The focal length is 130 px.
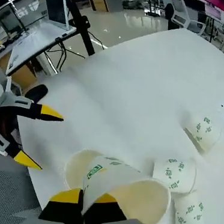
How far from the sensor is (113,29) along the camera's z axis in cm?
235.2

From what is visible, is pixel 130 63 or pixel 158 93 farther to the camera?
pixel 130 63

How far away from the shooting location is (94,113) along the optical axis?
1.057 ft

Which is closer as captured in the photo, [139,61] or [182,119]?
[182,119]

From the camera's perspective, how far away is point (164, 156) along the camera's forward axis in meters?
0.246

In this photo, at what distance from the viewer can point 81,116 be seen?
1.054ft

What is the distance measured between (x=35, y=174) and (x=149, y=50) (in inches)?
22.92

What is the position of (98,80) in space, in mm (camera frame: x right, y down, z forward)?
(-41, -100, 389)

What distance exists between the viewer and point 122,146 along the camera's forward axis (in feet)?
0.881

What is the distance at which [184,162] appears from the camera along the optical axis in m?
0.184

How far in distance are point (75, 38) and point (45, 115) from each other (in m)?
2.613

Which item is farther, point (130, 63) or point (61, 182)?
point (130, 63)

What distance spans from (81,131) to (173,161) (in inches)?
8.67

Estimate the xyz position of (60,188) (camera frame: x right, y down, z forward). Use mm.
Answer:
(-107, 171, 222)

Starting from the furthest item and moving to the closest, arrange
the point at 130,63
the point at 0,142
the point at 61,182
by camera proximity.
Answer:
1. the point at 130,63
2. the point at 61,182
3. the point at 0,142

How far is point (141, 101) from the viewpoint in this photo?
12.92 inches

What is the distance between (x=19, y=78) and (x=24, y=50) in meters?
1.415

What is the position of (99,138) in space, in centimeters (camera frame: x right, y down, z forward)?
(-2.7, 6.2, 28.3)

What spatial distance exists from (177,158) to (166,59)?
35.4 centimetres

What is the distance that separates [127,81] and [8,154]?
35.2cm

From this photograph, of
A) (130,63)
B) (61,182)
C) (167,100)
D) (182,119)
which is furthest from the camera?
(130,63)

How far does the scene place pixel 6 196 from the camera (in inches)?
6.47

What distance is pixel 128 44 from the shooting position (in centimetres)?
50.4
